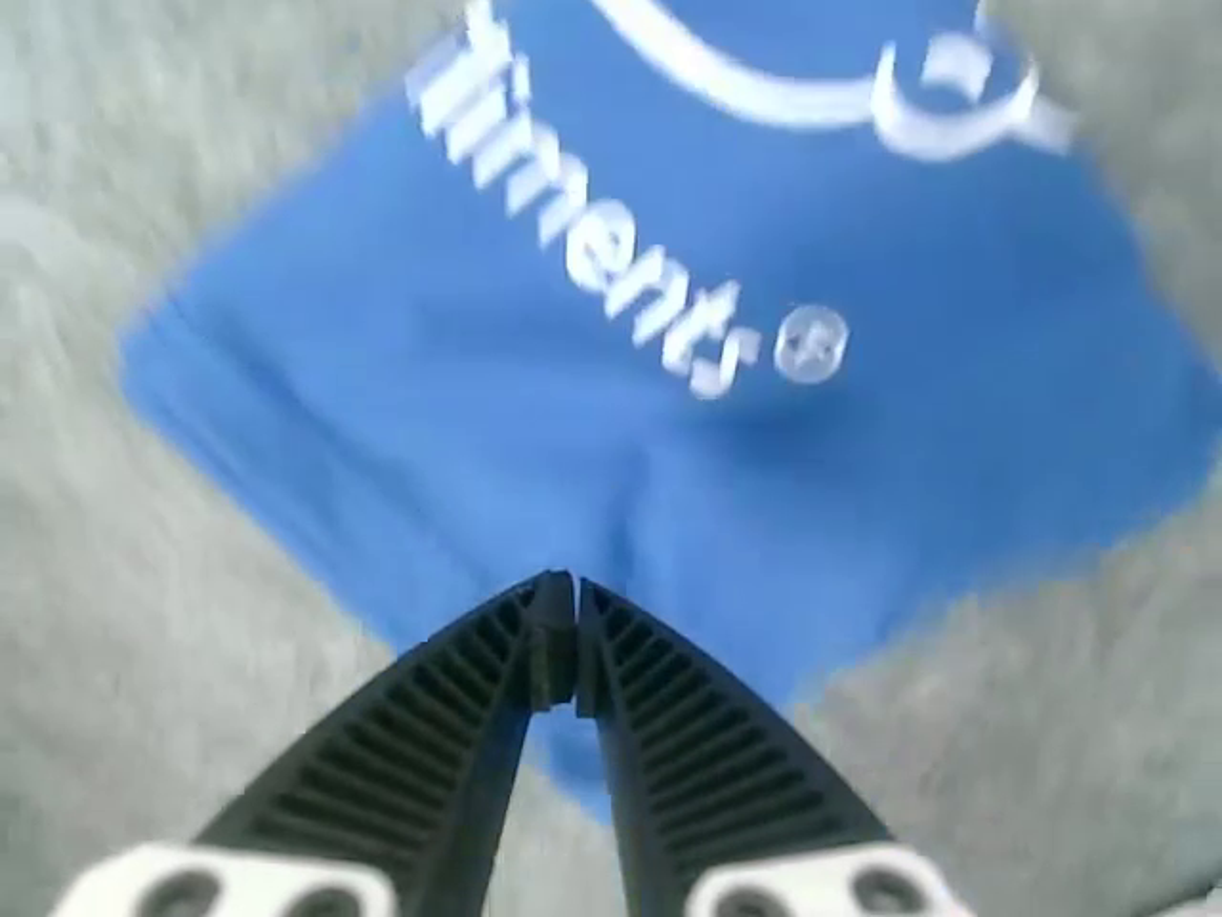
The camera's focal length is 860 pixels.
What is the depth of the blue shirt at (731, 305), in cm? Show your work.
Physical size ≈ 18.1 cm
Opposite edges: (297, 555), (1068, 113)
Size in the image = sqrt((1068 - 297)^2 + (555 - 113)^2) = 889 px
Distance = focal length * physical size / size in the image = 860 * 18.1 / 889 = 17.5 cm
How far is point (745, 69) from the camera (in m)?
0.158
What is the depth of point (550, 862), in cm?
22.7
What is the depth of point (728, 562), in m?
0.195
